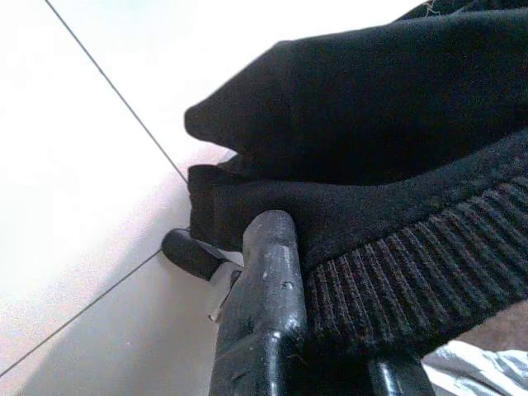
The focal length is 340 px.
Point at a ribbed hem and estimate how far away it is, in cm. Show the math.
Pixel: (417, 286)
Opposite edges: (401, 228), (450, 338)
Span in the image = √((450 − 401)² + (338 − 228)²) = 120 px
Real span ≈ 2.1 cm
Depth = focal length × real span ÷ span in the image = 340 × 2.1 ÷ 120 = 6.0 cm
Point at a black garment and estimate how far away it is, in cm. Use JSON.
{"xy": [391, 263], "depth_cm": 6.5}
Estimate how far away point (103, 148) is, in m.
0.587
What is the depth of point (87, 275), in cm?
58.5
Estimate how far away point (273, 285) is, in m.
0.064
